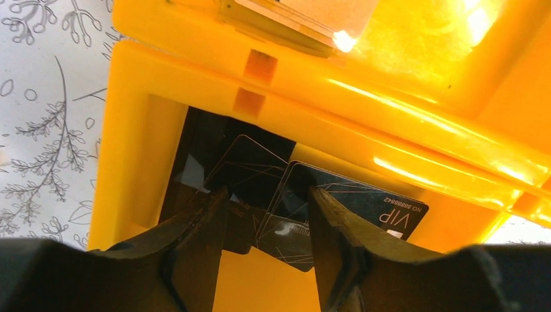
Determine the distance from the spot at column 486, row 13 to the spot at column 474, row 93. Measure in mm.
Roughly 38 mm
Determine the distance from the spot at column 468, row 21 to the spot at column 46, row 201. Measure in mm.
Roughly 254 mm
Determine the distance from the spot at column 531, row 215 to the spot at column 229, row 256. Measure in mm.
Roughly 141 mm
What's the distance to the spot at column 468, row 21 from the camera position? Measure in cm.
Roughly 13.7 cm
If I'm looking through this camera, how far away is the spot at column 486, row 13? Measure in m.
Roughly 0.135 m
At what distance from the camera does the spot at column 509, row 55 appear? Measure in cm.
Roughly 14.2 cm
